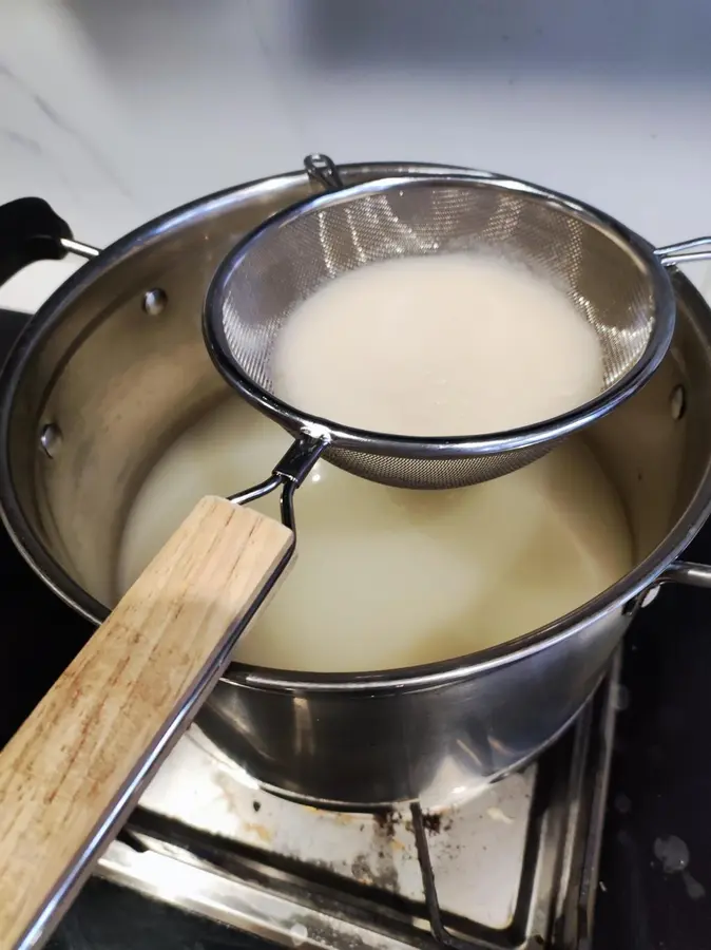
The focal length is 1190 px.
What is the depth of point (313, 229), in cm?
46.2
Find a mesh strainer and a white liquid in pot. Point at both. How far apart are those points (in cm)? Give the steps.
Mesh strainer: pixel (439, 229), depth ≈ 47.2 cm
White liquid in pot: pixel (397, 549), depth ≈ 45.8 cm
Gap in the image plane ≈ 12.7 cm
Depth gap = 47.2 − 45.8 = 1.4 cm
Total distance = √(gap in the image plane² + depth gap²) = √(12.7² + 1.4²) = 12.8 cm
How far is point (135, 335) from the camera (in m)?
0.47
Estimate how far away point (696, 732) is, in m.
0.43
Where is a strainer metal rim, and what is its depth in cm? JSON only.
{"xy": [440, 443], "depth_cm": 37.3}
